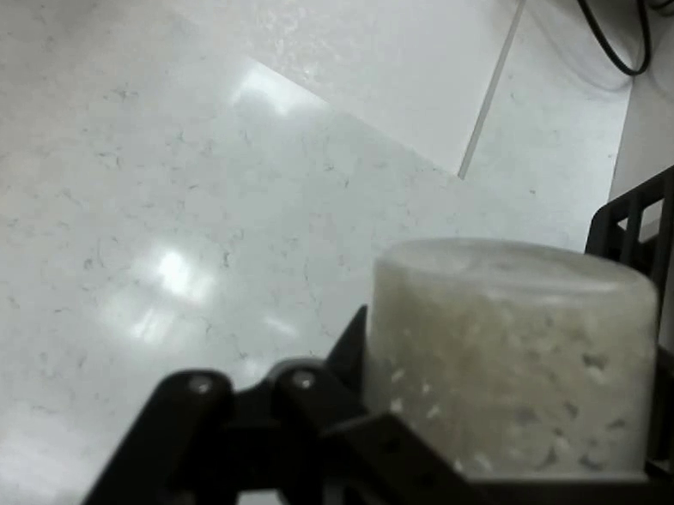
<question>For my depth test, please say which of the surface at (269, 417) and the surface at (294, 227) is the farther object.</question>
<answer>The surface at (294, 227).</answer>
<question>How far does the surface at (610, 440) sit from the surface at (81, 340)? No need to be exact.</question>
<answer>37 cm.</answer>
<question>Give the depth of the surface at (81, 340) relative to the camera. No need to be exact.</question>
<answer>41 cm.</answer>
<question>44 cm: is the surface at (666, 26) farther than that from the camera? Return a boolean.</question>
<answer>True</answer>
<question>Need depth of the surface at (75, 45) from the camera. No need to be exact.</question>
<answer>49 cm.</answer>
